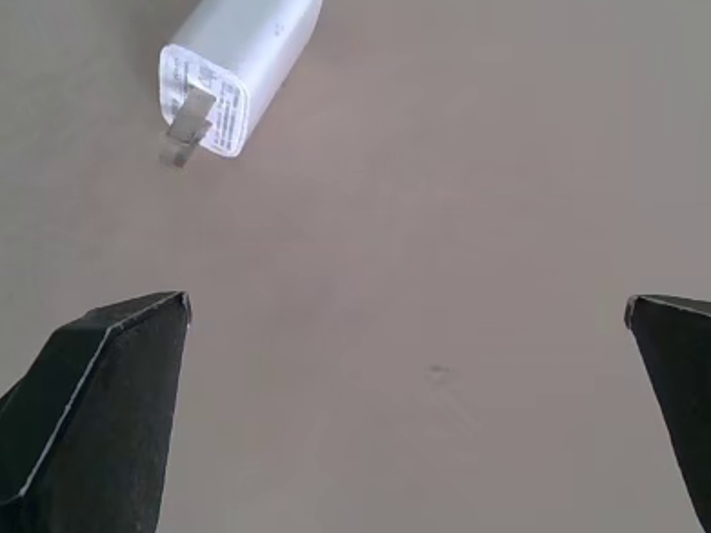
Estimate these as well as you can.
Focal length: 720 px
<question>Judge whether the spot at (390,328) lies more than 40 centimetres away from the camera. (Y/N)</question>
<answer>N</answer>
<question>Where in the image do you see the white charger, and how far from the camera (in cm)?</question>
<answer>(242,40), 17.3 centimetres</answer>
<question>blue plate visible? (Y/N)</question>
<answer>N</answer>
<question>Give me the depth of the spot at (195,17). [cm]</question>
<answer>It's roughly 17.4 centimetres from the lens.</answer>
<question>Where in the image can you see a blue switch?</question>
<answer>I can't tell, because I don't see any blue switch.</answer>
